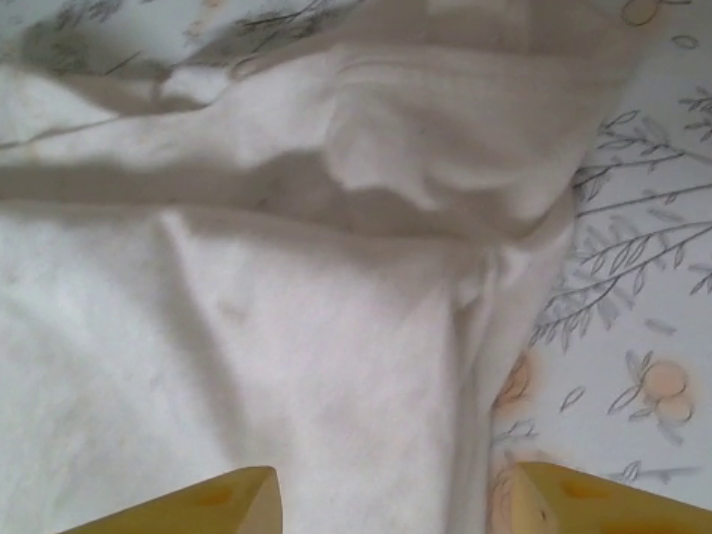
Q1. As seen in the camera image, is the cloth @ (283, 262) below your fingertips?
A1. No.

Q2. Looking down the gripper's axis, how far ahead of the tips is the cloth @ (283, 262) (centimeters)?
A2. 7.4 centimeters more.

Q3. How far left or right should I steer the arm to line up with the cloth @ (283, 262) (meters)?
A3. Looks like 0.029 meters to the left.

